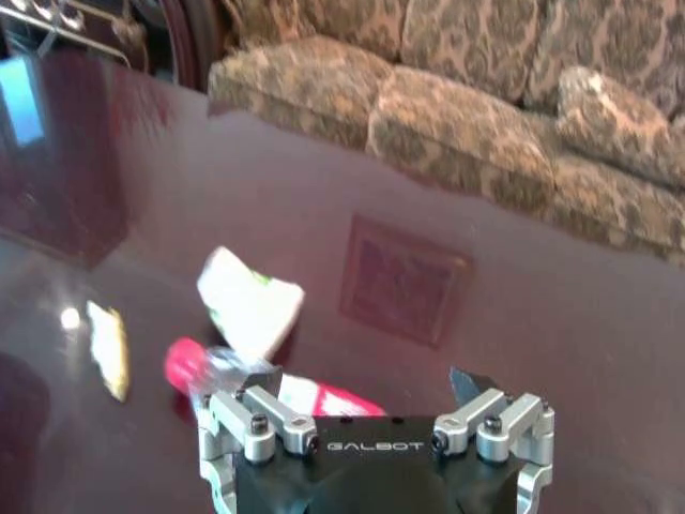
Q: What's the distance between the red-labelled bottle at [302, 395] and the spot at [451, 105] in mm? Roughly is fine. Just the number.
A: 1018
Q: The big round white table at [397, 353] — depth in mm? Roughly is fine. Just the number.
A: No big round white table visible.
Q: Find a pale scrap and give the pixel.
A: [108, 347]
